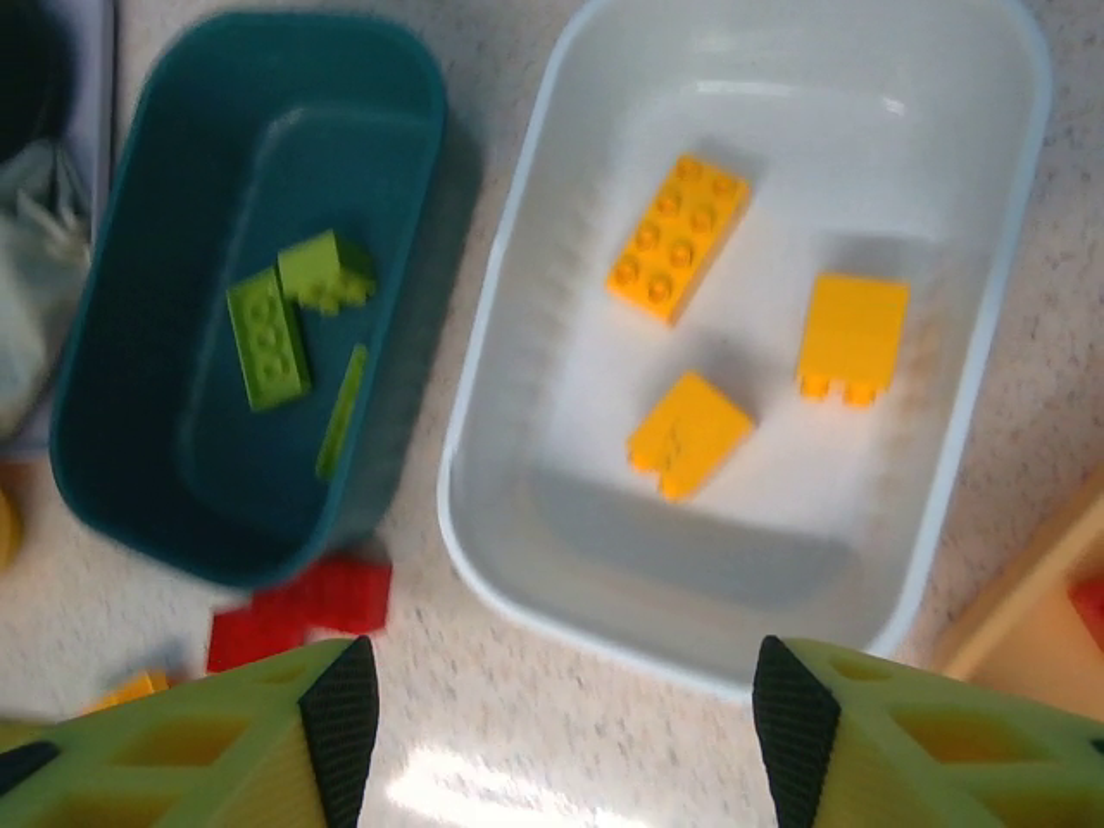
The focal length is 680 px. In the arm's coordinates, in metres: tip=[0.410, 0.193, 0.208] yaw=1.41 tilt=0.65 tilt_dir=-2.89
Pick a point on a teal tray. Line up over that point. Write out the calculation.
Teal tray: pixel (156, 449)
Spot straight below the gripper: (701, 562)
Error right in the picture ~ -0.279 m
Error up in the picture ~ 0.056 m
Picture right, in the arm's axes = (cos(yaw), sin(yaw)) = (cos(1.41), sin(1.41)) = (0.160, 0.987)
Picture up, in the arm's axes = (-sin(yaw), cos(yaw)) = (-0.987, 0.160)
Move = error right * picture right + error up * picture up = -0.279 * (0.160, 0.987) + 0.056 * (-0.987, 0.160) = (-0.100, -0.266) m
Goal = tip + move = (0.410, 0.193) + (-0.100, -0.266) = (0.310, -0.073) m
Distance to move = sqrt((-0.100)**2 + (-0.266)**2) = 0.284 m
Lined up before the move (within 0.02 m)? 0.284 >= 0.02, so no
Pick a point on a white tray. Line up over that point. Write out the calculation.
White tray: pixel (932, 207)
Spot straight below the gripper: (701, 562)
Error right in the picture ~ 0.093 m
Error up in the picture ~ 0.136 m
Picture right, in the arm's axes = (cos(yaw), sin(yaw)) = (cos(1.41), sin(1.41)) = (0.160, 0.987)
Picture up, in the arm's axes = (-sin(yaw), cos(yaw)) = (-0.987, 0.160)
Move = error right * picture right + error up * picture up = 0.093 * (0.160, 0.987) + 0.136 * (-0.987, 0.160) = (-0.119, 0.114) m
Goal = tip + move = (0.410, 0.193) + (-0.119, 0.114) = (0.291, 0.307) m
Distance to move = sqrt((-0.119)**2 + 0.114**2) = 0.165 m
Lined up before the move (within 0.02 m)? 0.165 >= 0.02, so no
